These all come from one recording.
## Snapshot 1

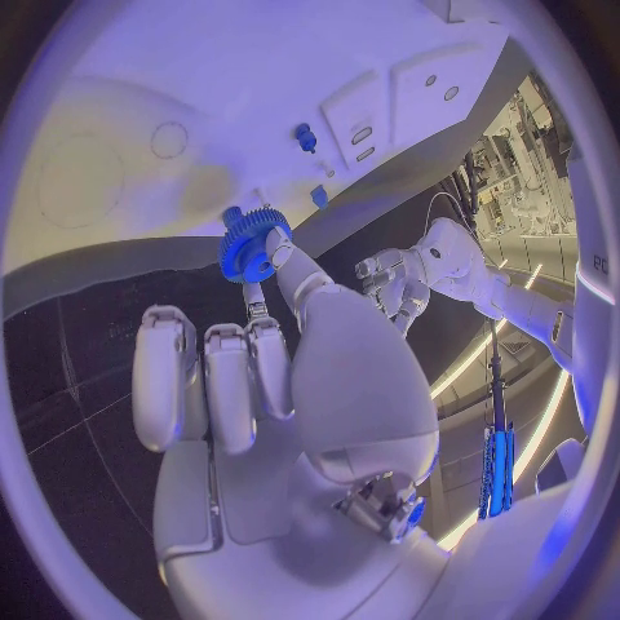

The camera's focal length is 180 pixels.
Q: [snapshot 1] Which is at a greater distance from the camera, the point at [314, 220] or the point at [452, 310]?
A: point at [452, 310]
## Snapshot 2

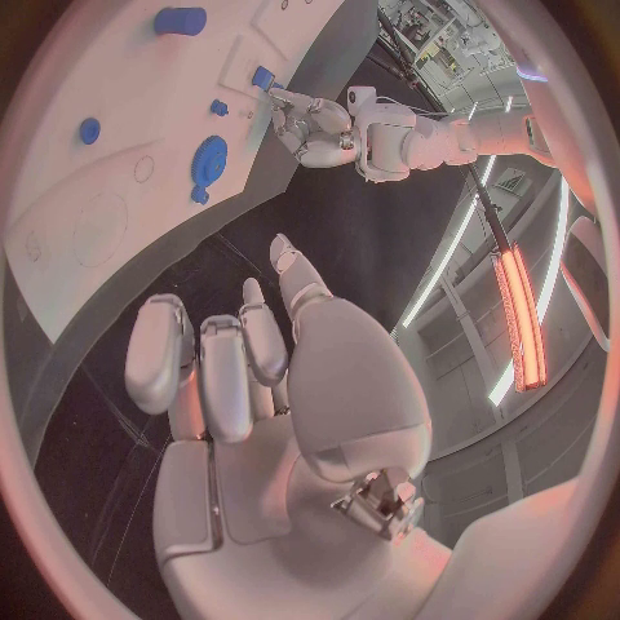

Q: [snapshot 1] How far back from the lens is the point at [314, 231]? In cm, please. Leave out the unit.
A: 40.8
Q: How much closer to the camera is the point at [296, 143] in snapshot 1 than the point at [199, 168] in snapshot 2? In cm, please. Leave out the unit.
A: 4.1
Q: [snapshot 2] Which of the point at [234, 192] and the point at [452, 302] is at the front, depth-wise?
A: point at [234, 192]
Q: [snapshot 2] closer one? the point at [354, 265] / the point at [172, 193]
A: point at [172, 193]
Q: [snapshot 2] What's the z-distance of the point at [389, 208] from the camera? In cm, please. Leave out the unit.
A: 97.5
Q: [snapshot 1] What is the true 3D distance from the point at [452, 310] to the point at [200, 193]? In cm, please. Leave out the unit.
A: 141.9
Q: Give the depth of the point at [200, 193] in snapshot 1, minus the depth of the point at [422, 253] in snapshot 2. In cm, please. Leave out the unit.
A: -99.3
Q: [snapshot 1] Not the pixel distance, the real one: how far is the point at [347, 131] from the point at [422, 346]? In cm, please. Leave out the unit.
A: 124.0
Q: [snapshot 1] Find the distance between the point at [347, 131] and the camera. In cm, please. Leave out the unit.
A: 12.7
